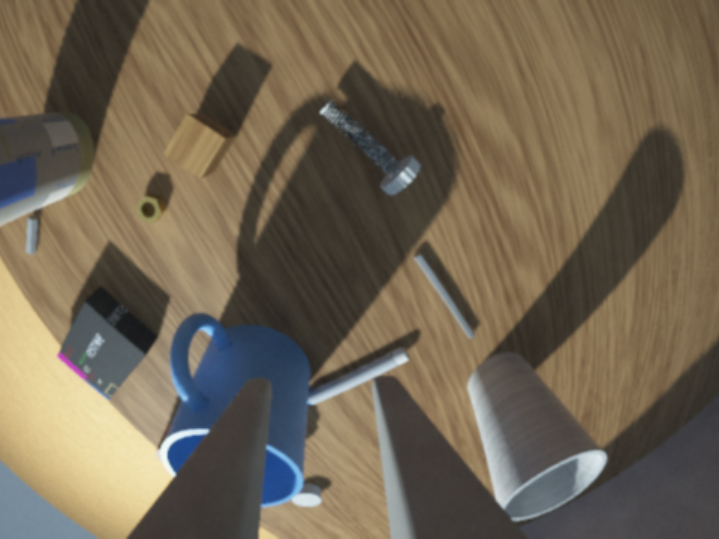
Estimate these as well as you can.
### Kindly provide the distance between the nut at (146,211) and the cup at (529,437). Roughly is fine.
27cm

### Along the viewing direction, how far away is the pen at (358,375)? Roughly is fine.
24cm

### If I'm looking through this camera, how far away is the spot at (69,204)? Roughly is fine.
18cm

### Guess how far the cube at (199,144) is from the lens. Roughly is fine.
15cm

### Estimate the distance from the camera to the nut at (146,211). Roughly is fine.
18cm

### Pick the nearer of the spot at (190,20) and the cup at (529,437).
the spot at (190,20)

